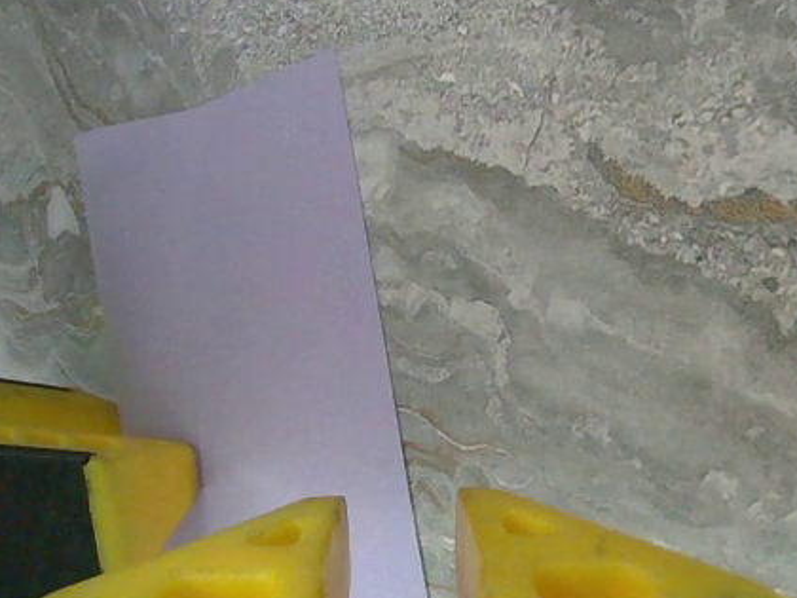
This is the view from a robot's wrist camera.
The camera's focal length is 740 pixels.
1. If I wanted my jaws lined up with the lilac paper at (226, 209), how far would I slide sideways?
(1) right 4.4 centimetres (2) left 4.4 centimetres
(2)
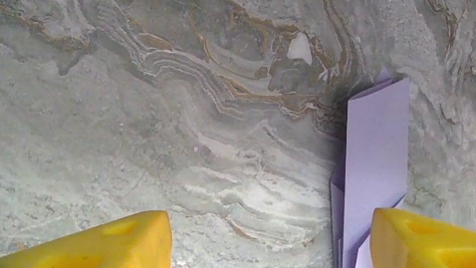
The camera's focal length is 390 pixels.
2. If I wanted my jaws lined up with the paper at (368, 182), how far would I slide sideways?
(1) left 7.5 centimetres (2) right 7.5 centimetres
(2)
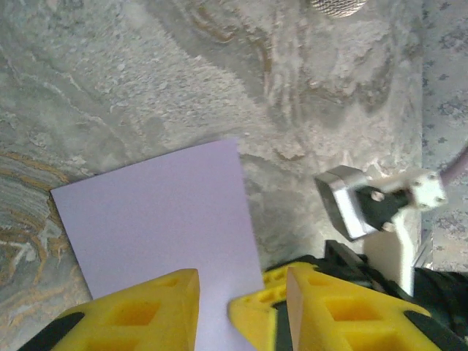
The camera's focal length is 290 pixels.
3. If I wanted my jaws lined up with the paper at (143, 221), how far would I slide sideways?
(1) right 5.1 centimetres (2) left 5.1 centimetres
(2)
